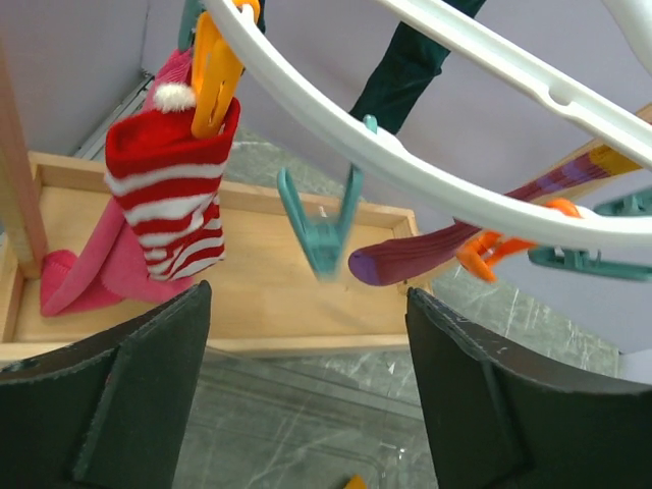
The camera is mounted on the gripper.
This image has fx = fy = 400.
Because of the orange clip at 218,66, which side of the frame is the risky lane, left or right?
left

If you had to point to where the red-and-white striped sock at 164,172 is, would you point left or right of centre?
left

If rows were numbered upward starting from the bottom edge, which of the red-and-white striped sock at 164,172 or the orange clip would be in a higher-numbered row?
the orange clip

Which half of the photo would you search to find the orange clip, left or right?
left

